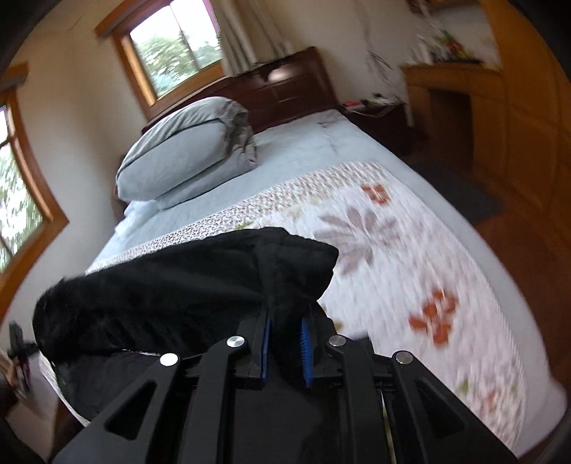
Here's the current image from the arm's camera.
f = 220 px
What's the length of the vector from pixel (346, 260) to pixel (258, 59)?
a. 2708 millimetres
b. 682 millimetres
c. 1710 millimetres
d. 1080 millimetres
c. 1710 millimetres
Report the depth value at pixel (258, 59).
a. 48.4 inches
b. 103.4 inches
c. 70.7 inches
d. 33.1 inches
a. 48.4 inches
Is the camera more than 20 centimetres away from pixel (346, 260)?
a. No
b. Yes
b. Yes
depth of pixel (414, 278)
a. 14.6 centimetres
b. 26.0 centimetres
b. 26.0 centimetres
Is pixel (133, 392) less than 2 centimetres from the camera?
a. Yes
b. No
b. No
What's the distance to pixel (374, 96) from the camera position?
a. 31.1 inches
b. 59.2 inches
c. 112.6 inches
b. 59.2 inches
